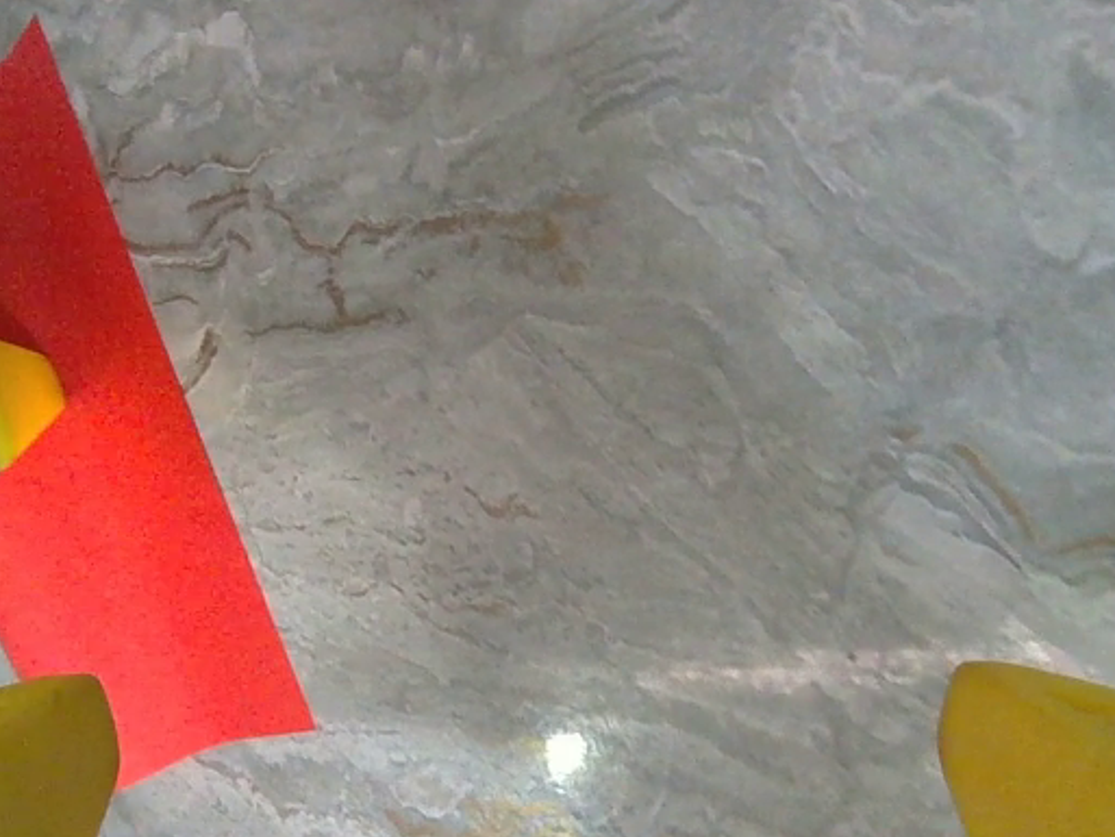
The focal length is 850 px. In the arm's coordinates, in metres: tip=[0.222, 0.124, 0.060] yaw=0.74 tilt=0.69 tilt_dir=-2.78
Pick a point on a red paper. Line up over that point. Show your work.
Red paper: pixel (98, 553)
Going straight down, the gripper lands at: (716, 567)
Error right in the picture ≈ -0.186 m
Error up in the picture ≈ -0.039 m
Picture right, in the arm's axes = (cos(yaw), sin(yaw)) = (cos(0.74), sin(0.74)) = (0.738, 0.674)
Picture up, in the arm's axes = (-sin(yaw), cos(yaw)) = (-0.674, 0.738)
Move = error right · picture right + error up · picture up = -0.186 · (0.738, 0.674) + (-0.039) · (-0.674, 0.738) = (-0.111, -0.154) m
Goal = tip + move = (0.222, 0.124) + (-0.111, -0.154) = (0.111, -0.030) m
Length of the move = √((-0.111)² + (-0.154)²) = 0.190 m
Lined up to begin with (within 0.02 m)? 0.190 ≥ 0.02, so no
